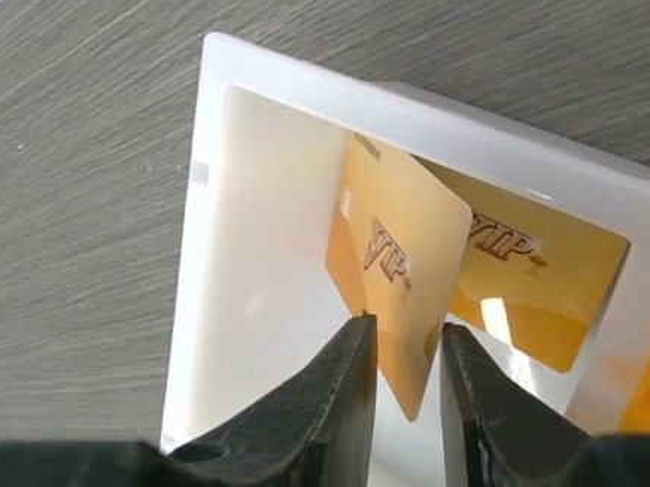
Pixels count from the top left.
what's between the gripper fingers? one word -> card
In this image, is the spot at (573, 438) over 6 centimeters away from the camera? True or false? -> true
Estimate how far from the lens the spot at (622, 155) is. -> 17.9 centimeters
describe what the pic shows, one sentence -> A dark two-finger gripper has a yellow-orange VIP card between its fingers over a white tray with another VIP card in it, on a grey wood-grain surface.
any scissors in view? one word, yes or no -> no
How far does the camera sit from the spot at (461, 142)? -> 12.7 centimeters
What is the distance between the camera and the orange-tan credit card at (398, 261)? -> 15.7 centimeters
